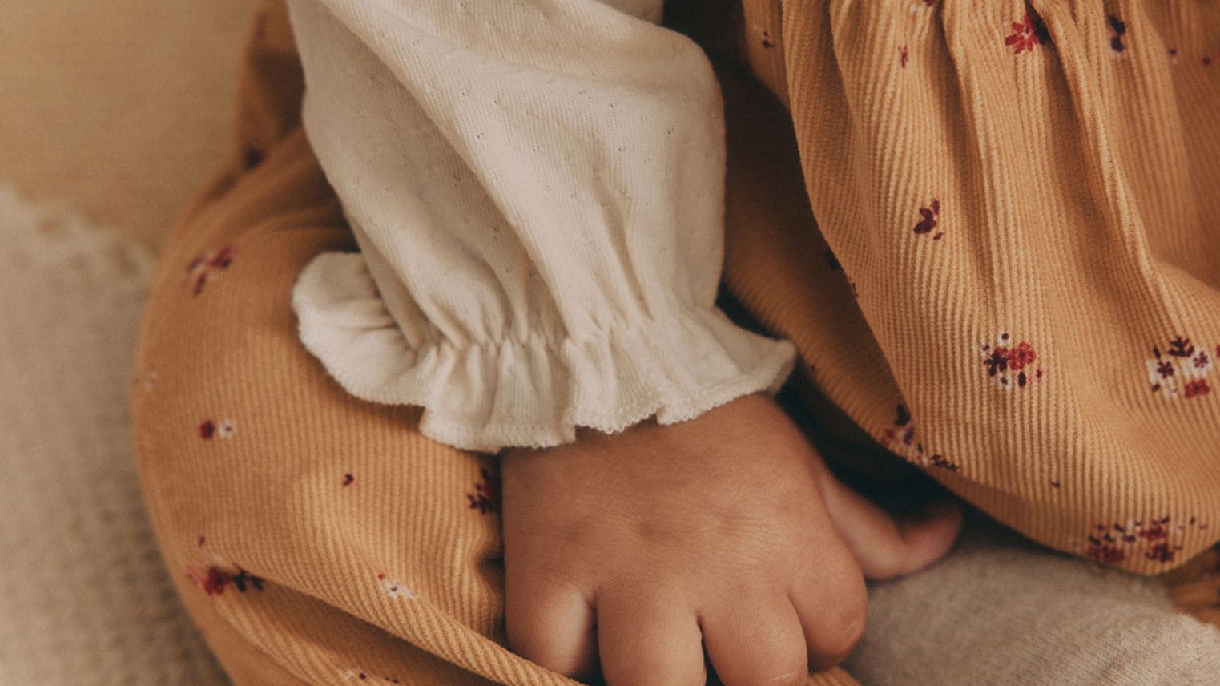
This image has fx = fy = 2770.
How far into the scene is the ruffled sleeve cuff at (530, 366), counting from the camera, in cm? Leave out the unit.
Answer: 49.4
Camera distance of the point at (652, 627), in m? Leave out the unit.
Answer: 0.479
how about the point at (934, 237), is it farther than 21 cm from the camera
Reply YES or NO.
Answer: YES
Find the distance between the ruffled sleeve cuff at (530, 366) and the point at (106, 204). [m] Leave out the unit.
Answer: 0.176
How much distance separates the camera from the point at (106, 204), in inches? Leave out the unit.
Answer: 24.8
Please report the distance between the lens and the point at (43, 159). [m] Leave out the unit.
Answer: 0.636
